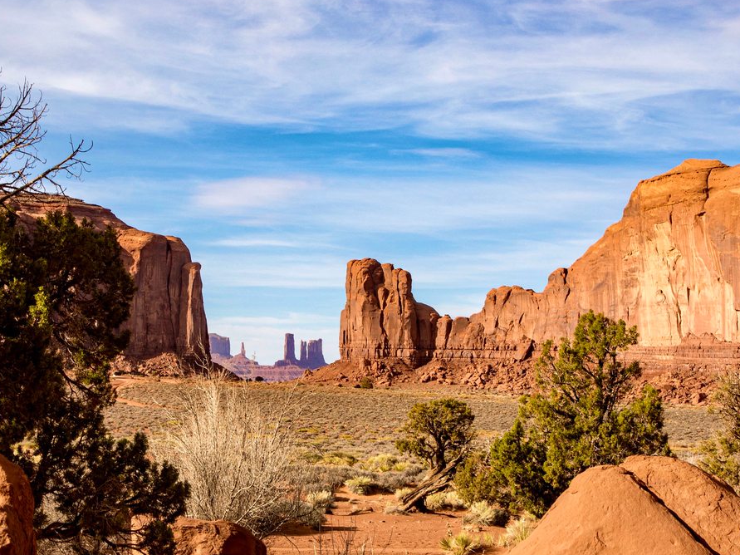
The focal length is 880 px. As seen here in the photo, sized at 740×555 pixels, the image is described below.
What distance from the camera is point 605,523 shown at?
21.8 feet

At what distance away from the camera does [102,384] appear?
33.5ft

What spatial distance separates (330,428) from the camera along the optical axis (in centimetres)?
5023

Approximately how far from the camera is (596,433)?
14.0m

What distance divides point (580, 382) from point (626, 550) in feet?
26.9

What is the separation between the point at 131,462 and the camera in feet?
33.6

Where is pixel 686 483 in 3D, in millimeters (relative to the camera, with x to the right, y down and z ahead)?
(2491, 1642, 7059)

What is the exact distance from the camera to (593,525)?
6648 mm

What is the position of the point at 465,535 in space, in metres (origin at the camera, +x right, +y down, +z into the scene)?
(1.79, 4.88, 16.50)

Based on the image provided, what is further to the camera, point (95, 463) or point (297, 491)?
point (297, 491)

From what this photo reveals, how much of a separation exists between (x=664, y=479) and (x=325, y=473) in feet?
64.7

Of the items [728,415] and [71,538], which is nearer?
[71,538]

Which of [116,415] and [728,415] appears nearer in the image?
[728,415]

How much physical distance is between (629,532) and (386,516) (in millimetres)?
14644

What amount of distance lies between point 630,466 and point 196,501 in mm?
9354

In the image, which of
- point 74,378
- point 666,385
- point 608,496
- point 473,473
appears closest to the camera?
point 608,496

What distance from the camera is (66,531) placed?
31.2 ft

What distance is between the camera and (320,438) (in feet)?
142

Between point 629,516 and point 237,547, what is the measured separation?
6.21m

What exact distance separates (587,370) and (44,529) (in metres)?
8.92

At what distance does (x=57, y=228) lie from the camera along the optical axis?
990cm

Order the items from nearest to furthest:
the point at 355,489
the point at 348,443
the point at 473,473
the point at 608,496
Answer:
the point at 608,496 → the point at 473,473 → the point at 355,489 → the point at 348,443

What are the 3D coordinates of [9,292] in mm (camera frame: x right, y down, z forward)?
(-3686, 150, 8736)
